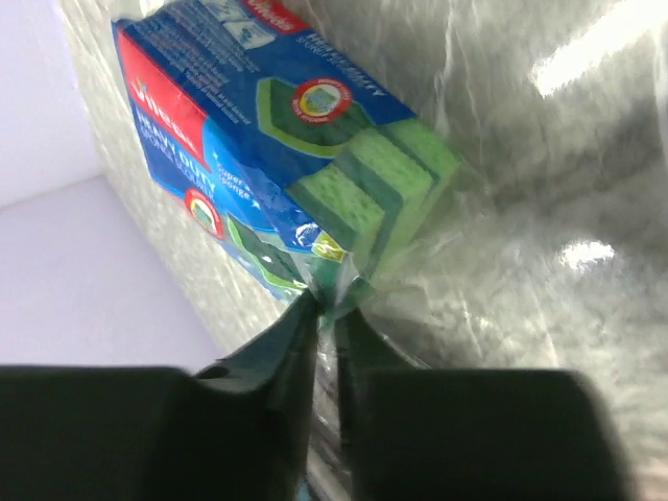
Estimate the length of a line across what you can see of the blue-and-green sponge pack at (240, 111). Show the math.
Physical span ≈ 11.3 cm
Opposite edges: (138, 20), (397, 252)
Apparent span = √((397 − 138)² + (252 − 20)²) = 348 px
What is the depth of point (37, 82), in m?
0.472
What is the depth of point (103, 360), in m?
0.659
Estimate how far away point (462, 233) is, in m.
0.151
